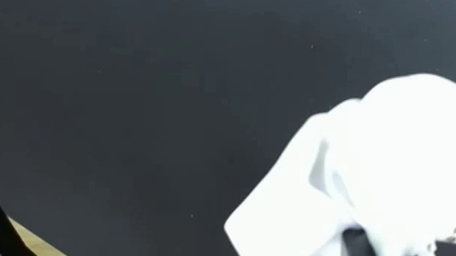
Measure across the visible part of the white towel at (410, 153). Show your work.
Real size ≈ 4.9 cm
Edges: (387, 81), (438, 240)
Size in pixels = √((438 - 387)² + (240 - 81)²) = 167 px
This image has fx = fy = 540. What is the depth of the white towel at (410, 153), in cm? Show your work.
Distance = focal length · real size / size in pixels = 540 · 4.9 / 167 = 15.8 cm
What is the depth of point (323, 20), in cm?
49.6
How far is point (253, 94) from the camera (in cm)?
52.5
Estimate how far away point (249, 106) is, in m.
0.530
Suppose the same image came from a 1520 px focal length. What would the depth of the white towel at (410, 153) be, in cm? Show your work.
Distance = focal length · real size / size in pixels = 1520 · 4.9 / 167 = 44.6 cm
